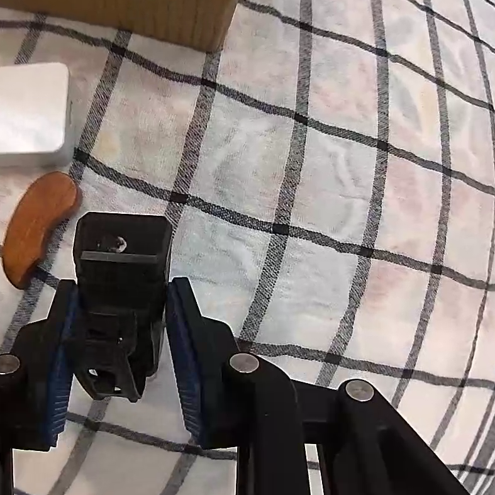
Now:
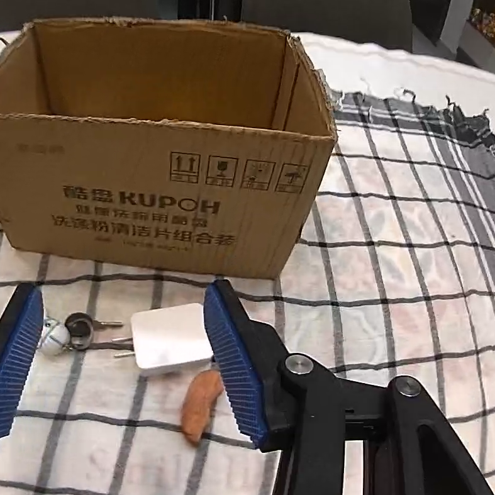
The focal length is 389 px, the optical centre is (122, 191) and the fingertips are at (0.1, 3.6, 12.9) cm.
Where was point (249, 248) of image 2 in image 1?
out of view
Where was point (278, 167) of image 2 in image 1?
out of view
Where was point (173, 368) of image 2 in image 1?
[12, 160]
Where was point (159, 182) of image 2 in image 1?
out of view
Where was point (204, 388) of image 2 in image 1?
[43, 200]
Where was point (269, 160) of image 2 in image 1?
out of view
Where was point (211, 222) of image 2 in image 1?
out of view
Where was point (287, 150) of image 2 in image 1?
out of view
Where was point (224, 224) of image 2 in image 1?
out of view
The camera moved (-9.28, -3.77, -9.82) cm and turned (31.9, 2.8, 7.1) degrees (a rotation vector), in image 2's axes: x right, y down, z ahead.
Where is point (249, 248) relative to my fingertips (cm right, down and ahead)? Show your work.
In image 1: out of view, so can't triangulate
Estimated depth ≈ 27.0 cm
Right of the camera ≈ 9.2 cm
Down from the camera ≈ 4.1 cm
From the fingertips = (right, down, depth) - fingertips = (9.2, 4.1, 27.0) - (0.1, 3.6, 12.9) = (9.1, 0.5, 14.1) cm
Between the fingers? no
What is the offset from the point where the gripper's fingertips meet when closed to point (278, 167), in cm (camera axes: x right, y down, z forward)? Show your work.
In image 1: out of view, so can't triangulate
Estimated depth ≈ 20.7 cm
Right of the camera ≈ 8.8 cm
Down from the camera ≈ -1.4 cm
From the fingertips = (right, down, depth) - fingertips = (8.8, -1.4, 20.7) - (0.1, 3.6, 12.9) = (8.7, -5.0, 7.8) cm
Between the fingers? no
